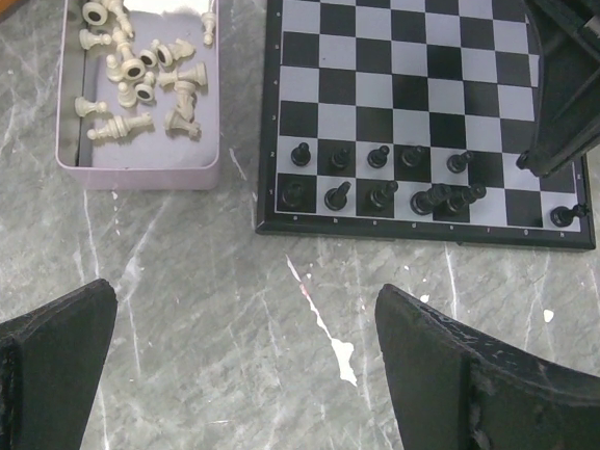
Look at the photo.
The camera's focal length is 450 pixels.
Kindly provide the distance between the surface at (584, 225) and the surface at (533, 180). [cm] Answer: 6
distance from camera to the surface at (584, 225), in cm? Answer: 39
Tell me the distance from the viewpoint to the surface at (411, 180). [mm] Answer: 374
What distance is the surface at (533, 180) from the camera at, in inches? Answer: 15
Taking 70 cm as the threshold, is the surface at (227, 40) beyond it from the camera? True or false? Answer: false
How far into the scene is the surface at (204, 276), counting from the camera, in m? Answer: 0.35
